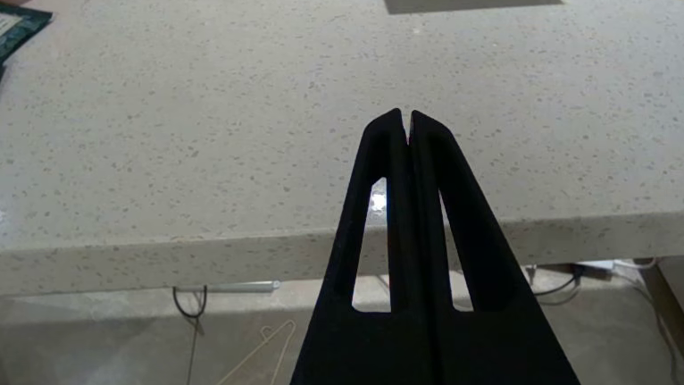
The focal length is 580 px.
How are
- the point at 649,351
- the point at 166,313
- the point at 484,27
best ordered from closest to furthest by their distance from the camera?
the point at 484,27 < the point at 649,351 < the point at 166,313

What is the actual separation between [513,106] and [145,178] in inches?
9.04

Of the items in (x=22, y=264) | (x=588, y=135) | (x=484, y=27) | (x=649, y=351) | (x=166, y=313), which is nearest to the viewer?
(x=22, y=264)

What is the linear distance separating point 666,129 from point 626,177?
0.06 meters

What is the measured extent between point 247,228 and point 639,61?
0.986ft

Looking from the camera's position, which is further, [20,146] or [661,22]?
[661,22]

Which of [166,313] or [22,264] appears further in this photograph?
[166,313]

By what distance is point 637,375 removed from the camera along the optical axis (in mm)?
1130

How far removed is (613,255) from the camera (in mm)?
324

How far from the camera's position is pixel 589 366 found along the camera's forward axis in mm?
1144

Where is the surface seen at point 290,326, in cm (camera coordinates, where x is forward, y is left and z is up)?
(124.4, 10.5, -27.9)

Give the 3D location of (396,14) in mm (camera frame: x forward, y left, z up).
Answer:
(460, -44, 142)

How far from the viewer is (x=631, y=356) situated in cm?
115.5

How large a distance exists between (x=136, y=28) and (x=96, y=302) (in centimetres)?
99.4

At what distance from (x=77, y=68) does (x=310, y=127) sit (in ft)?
0.60

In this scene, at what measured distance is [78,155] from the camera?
0.35 m

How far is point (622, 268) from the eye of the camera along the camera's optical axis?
1290mm

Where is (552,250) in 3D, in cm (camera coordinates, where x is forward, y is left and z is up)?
(31.7, -11.5, -3.1)

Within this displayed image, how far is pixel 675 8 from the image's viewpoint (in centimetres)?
45.9

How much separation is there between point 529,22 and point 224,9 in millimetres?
244

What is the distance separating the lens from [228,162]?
34.3 cm

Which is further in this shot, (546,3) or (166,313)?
(166,313)

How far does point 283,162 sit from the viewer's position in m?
0.34
